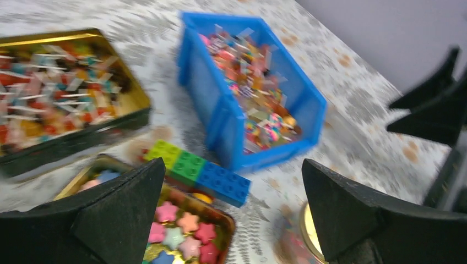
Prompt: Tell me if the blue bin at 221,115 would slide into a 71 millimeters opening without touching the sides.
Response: No.

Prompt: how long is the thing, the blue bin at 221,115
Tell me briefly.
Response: around 249 millimeters

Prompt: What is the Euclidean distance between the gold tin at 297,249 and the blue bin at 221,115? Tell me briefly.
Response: 207 millimeters

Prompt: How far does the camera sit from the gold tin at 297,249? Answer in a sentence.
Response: The camera is 317 millimeters from the gold tin at 297,249.

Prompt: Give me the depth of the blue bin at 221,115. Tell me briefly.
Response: About 296 millimeters from the camera.

